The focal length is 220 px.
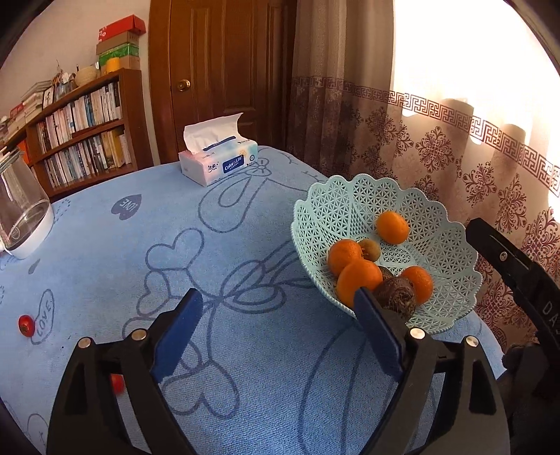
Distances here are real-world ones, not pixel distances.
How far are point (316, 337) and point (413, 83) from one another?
67.8cm

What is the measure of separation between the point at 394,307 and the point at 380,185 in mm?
190

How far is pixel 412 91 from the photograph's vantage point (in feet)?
1.369

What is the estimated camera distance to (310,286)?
208mm

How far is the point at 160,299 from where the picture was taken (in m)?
0.183

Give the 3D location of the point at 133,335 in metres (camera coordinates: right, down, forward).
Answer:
(-0.057, 0.042, 0.064)

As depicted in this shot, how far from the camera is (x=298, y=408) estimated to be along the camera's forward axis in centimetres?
11.7

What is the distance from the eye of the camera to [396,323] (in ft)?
0.244

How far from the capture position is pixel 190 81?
0.907 m

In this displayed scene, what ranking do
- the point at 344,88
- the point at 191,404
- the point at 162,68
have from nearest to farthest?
the point at 191,404, the point at 344,88, the point at 162,68

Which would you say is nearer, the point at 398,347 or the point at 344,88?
the point at 398,347

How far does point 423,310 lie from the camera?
0.167 m

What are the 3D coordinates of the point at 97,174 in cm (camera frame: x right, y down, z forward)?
(-104.7, -33.0, 89.2)

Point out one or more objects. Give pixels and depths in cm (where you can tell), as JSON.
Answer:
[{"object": "pale green lattice basket", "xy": [354, 195], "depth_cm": 27.3}, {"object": "blue patterned cloth", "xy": [245, 350], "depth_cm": 15.4}, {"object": "glass jug", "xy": [21, 213]}, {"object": "tissue box", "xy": [219, 164], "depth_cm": 34.7}]

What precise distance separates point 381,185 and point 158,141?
4.134 ft

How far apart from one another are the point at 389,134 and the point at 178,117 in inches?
42.65

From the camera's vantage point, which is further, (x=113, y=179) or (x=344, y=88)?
(x=344, y=88)

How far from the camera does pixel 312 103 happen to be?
790 millimetres
